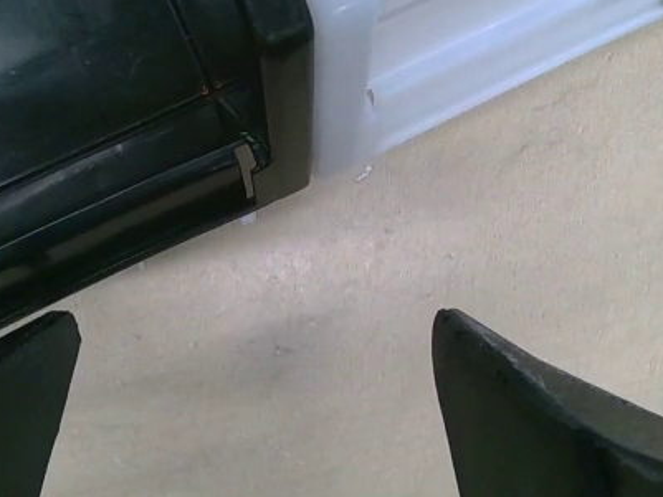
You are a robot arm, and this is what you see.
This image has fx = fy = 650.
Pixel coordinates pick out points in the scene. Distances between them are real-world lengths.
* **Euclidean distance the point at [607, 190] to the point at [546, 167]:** 27 mm
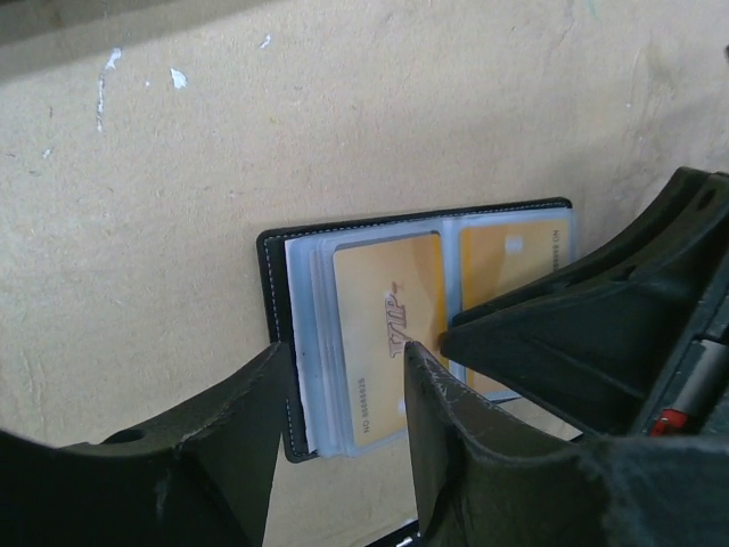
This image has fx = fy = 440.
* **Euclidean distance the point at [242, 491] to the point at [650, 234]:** 172 mm
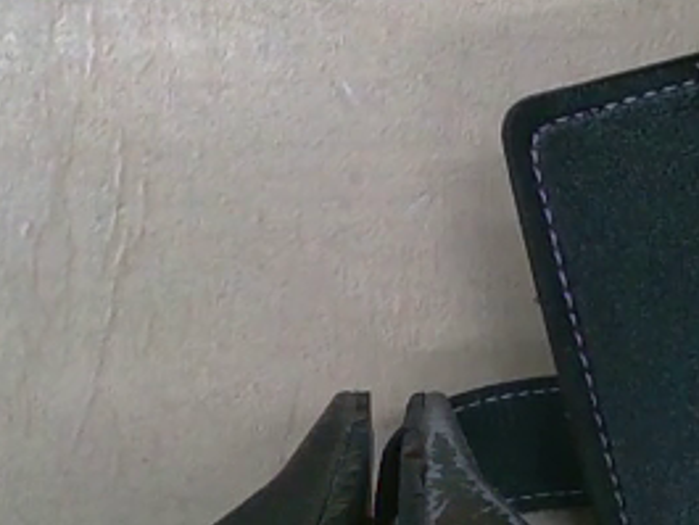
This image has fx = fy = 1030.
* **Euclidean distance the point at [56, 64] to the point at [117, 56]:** 10 mm
